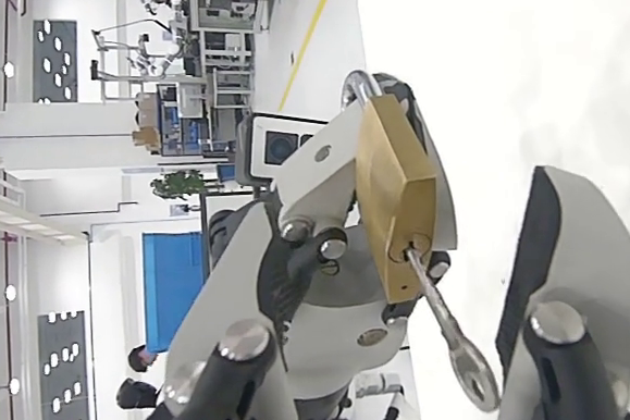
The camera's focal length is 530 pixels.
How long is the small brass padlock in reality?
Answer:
approximately 6.4 centimeters
